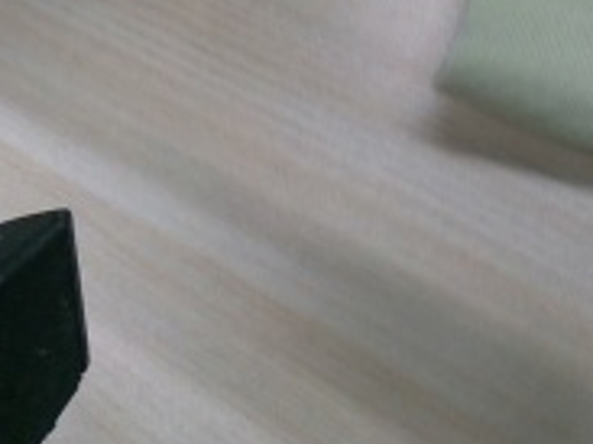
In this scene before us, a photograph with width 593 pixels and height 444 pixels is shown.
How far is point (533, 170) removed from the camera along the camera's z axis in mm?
132

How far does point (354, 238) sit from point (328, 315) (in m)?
0.016

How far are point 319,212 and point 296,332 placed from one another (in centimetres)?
2.3

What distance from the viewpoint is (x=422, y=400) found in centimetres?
13.0

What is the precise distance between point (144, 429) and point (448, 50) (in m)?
0.094

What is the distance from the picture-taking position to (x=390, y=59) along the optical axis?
0.140 metres

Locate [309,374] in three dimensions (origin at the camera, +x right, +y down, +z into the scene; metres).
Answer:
(0.003, 0.029, 0.134)

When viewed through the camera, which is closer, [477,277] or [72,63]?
[477,277]

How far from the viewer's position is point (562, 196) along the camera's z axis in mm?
130

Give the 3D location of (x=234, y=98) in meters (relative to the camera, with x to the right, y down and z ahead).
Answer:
(-0.012, -0.025, 0.145)

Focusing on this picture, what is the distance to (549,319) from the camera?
0.128 metres

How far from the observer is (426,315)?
0.432 feet

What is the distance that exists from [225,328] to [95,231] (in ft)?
0.109

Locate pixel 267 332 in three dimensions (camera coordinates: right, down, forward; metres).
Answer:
(-0.005, 0.021, 0.137)

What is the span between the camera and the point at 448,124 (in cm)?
13.6

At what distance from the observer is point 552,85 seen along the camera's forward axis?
0.434ft

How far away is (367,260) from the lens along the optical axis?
135mm

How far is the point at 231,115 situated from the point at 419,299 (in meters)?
0.053

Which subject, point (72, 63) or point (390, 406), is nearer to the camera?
point (390, 406)

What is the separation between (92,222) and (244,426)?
5.1 centimetres
